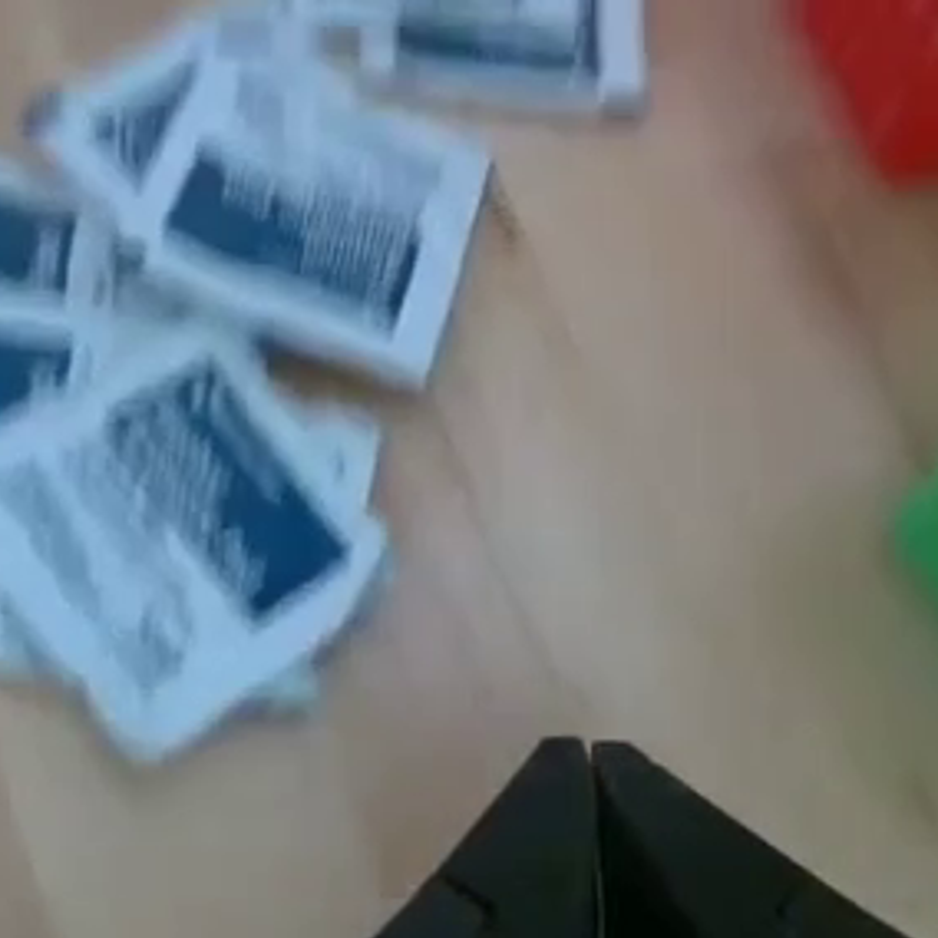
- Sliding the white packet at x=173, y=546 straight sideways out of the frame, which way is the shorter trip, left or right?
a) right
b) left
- b
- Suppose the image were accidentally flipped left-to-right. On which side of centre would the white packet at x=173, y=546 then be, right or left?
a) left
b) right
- b
